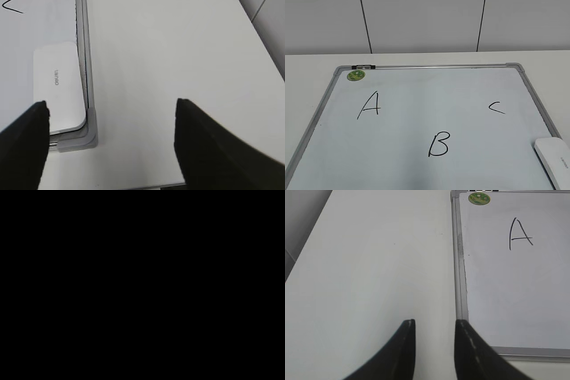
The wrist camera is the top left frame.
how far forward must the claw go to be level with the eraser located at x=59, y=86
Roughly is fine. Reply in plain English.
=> Along the tool axis, the eraser located at x=59, y=86 sits beyond the tool tip by 205 mm.
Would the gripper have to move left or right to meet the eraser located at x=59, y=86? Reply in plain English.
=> In this image, the eraser located at x=59, y=86 sits on the gripper's left.
